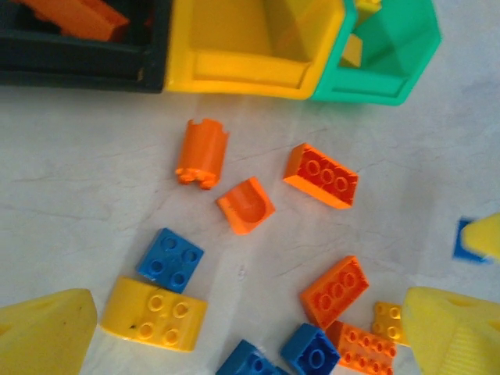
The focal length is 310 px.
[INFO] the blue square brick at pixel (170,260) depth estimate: 195 mm
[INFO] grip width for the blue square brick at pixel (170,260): 32 mm
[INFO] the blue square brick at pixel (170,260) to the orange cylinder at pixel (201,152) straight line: 73 mm
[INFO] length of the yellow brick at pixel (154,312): 61 mm
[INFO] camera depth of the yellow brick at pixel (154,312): 184 mm
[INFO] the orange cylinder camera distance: 205 mm
